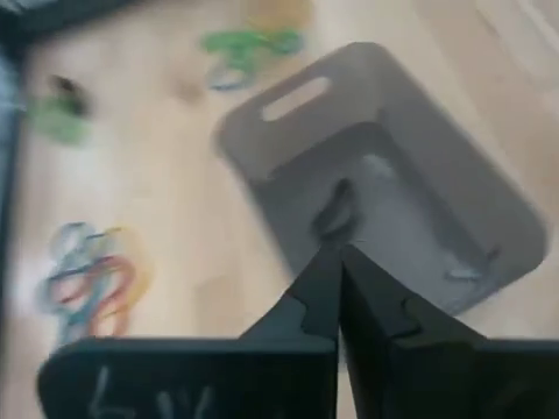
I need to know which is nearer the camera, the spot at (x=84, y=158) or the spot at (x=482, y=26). spot at (x=482, y=26)
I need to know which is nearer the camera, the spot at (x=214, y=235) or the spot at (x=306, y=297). spot at (x=306, y=297)
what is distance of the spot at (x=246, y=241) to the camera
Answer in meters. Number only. 0.325
